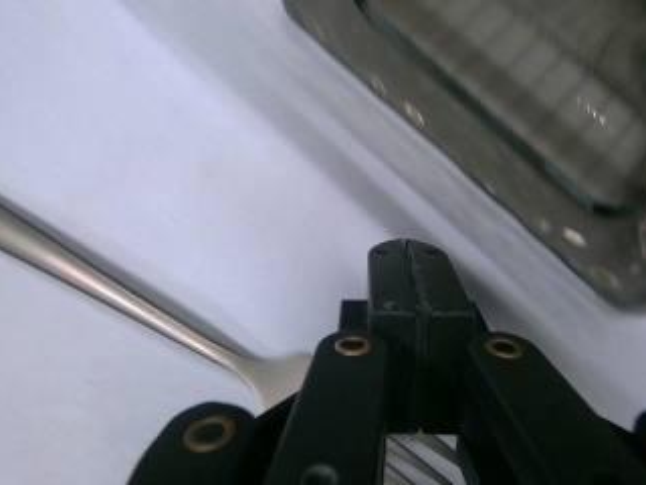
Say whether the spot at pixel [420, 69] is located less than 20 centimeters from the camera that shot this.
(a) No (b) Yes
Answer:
(b)
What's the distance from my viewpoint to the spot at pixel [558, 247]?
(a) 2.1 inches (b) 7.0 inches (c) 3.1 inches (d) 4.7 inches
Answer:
(d)
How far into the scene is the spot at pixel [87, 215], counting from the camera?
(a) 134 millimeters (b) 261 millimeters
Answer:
(a)
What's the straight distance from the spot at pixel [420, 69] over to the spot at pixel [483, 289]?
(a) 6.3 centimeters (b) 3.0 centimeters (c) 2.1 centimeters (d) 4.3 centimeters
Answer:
(a)
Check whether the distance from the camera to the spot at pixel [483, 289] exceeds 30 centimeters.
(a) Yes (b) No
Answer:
(b)
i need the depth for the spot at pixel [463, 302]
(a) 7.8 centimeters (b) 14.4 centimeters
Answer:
(a)
